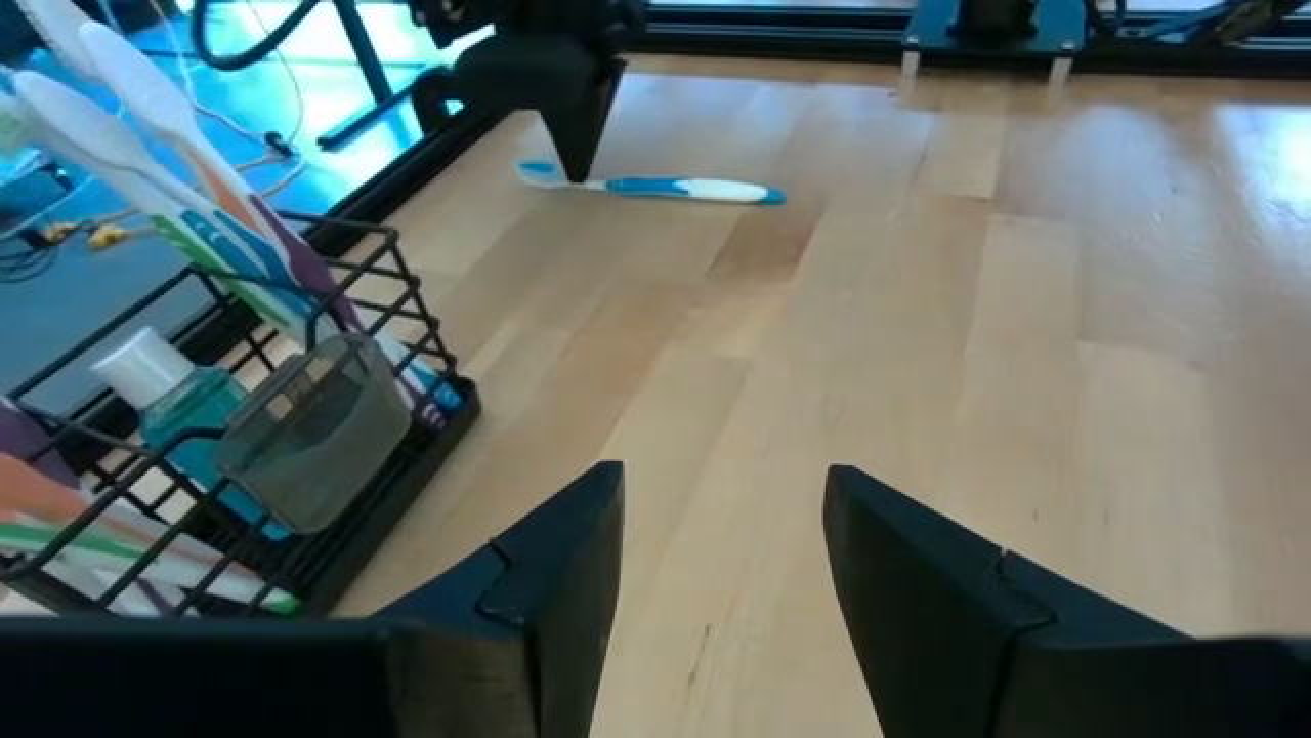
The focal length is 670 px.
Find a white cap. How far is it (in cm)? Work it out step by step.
Location: (144, 367)
Edge pixels: (121, 346), (167, 393)
Apparent span = sqrt((167 - 121)^2 + (393 - 346)^2) = 66 px
Physical span ≈ 2.1 cm
Depth = focal length * physical span / apparent span = 670 * 2.1 / 66 = 21.3 cm
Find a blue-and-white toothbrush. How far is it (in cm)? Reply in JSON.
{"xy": [539, 173], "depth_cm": 48.7}
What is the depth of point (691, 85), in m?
0.564
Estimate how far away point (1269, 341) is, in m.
0.297
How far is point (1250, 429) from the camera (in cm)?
26.7
